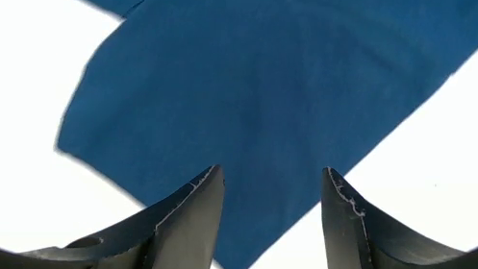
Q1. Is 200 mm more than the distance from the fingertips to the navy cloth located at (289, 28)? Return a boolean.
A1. True

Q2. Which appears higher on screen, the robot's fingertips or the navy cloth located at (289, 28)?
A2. The navy cloth located at (289, 28)

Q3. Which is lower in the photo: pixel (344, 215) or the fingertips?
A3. Pixel (344, 215)

